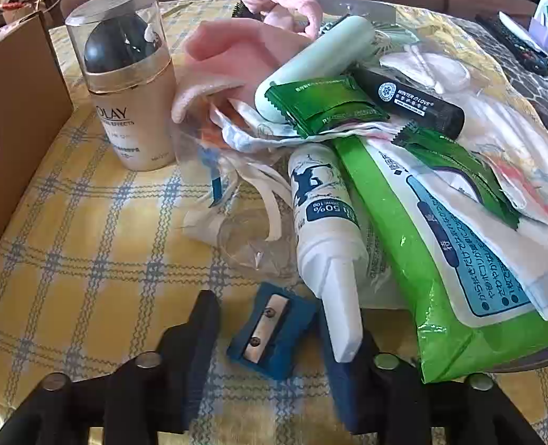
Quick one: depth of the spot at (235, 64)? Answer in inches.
About 6.1 in.
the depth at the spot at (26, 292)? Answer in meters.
I'd estimate 0.124 m.
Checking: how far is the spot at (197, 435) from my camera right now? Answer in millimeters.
95 mm.
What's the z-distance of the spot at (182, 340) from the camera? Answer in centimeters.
Depth: 8.7 cm.
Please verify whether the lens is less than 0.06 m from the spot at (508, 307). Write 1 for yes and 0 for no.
0
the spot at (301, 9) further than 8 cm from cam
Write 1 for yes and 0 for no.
1
